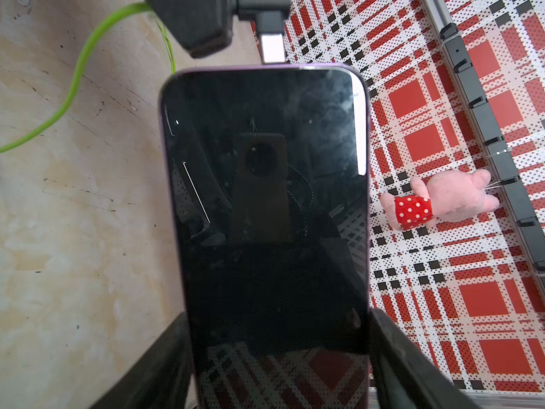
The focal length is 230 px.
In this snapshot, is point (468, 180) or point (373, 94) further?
point (373, 94)

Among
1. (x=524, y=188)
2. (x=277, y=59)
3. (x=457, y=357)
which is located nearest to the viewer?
(x=277, y=59)

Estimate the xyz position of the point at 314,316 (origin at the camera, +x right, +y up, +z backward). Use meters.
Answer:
(0.017, -0.041, -0.091)

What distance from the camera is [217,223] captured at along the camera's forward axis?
0.282 feet

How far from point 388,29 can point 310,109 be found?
722 mm

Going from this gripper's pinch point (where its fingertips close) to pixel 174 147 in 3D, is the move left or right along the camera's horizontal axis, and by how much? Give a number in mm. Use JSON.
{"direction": "left", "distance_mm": 38}

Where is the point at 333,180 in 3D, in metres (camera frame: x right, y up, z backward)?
(0.023, 0.008, -0.084)

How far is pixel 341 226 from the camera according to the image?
0.086 m

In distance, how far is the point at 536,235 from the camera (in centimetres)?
42.1

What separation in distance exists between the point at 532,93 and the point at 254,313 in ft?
2.299

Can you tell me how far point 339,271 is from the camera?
8.8 centimetres

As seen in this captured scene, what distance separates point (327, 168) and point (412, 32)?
71.5 centimetres

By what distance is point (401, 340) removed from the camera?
7.4 cm

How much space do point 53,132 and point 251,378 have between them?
0.265m

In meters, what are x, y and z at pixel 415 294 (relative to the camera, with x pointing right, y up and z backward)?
(0.362, -0.212, -0.571)

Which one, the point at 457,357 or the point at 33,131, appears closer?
the point at 33,131

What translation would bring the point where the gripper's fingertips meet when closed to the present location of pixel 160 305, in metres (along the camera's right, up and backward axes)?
(-0.125, -0.053, -0.157)

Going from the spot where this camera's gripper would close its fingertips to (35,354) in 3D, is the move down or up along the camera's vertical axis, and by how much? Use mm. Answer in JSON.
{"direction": "down", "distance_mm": 51}

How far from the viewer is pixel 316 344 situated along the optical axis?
0.093m

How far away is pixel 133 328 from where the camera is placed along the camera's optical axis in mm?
225

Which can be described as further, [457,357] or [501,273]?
[457,357]

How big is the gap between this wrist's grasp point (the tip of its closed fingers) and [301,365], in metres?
0.015

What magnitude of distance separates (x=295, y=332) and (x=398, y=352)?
1.47 inches

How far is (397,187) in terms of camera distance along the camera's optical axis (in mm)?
589

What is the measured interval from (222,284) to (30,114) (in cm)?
25.1

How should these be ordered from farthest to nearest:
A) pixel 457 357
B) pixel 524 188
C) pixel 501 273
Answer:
1. pixel 457 357
2. pixel 501 273
3. pixel 524 188

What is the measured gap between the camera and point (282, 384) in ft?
0.311
